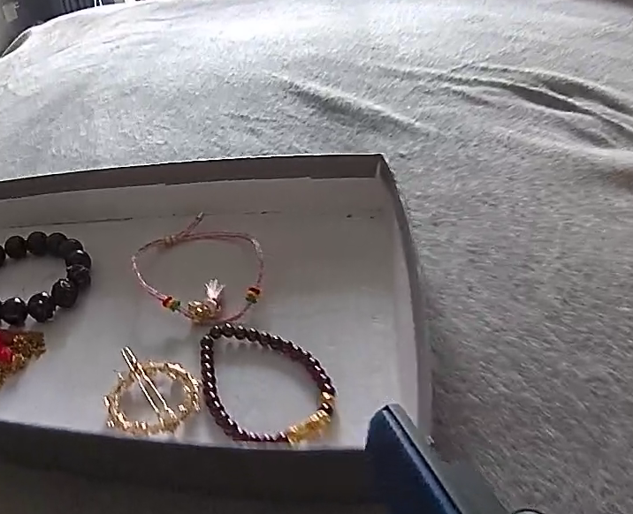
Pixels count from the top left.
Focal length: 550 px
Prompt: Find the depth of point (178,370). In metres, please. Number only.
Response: 0.220

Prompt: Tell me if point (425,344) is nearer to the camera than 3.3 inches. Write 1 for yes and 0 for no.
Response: 0

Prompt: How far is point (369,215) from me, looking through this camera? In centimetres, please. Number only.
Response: 30.7

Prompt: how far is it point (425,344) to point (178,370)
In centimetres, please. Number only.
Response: 10.3

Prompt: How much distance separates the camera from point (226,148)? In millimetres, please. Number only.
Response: 402

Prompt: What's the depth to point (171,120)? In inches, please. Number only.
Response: 17.9

